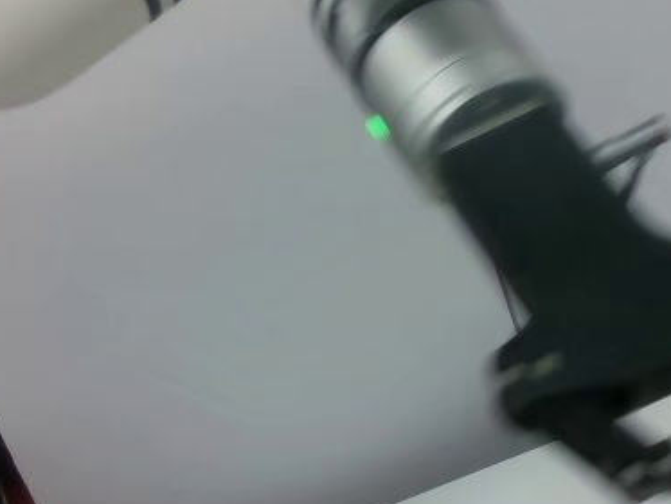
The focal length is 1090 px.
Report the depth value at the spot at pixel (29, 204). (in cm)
77.1 cm
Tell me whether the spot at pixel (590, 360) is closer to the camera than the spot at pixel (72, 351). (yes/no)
Yes
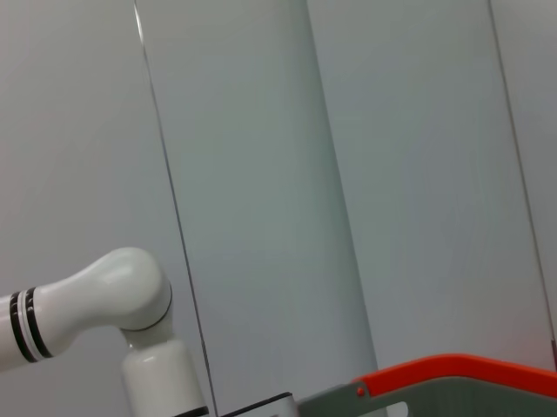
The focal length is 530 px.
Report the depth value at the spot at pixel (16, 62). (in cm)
74.8 cm
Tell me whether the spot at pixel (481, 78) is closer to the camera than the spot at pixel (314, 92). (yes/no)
Yes
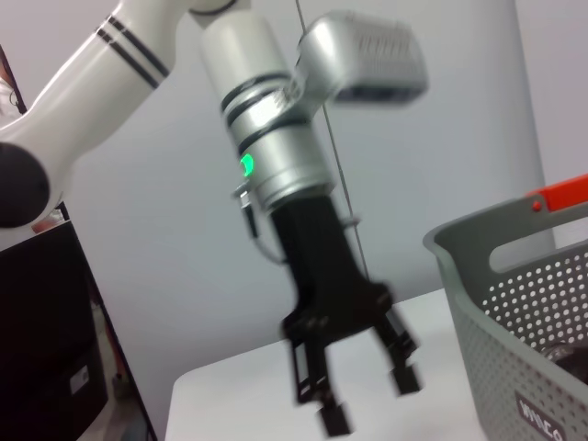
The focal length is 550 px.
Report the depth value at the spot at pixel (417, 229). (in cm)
84.6 cm
